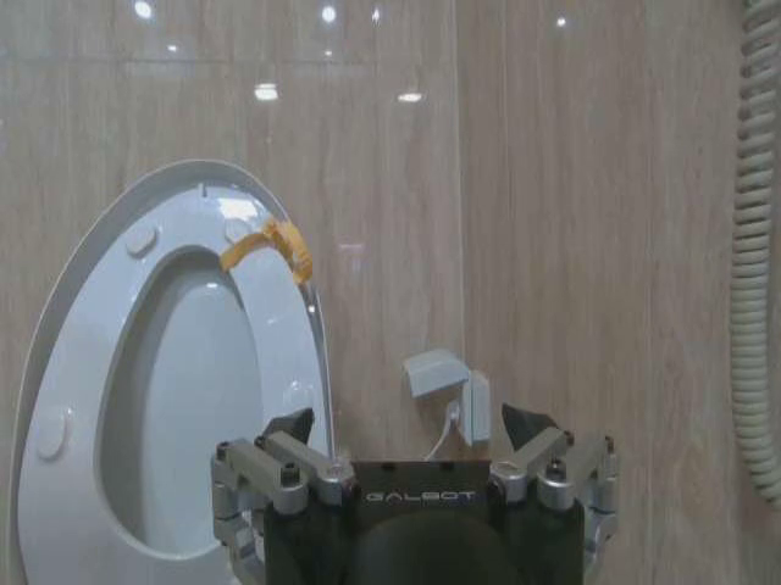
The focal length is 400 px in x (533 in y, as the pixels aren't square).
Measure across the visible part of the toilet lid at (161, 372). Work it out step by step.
Actual span ≈ 37.1 cm
Edges: (26, 372), (326, 372)
Apparent span = 326 - 26 = 300 px
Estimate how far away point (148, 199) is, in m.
0.582
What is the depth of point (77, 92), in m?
0.797
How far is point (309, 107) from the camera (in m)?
0.846
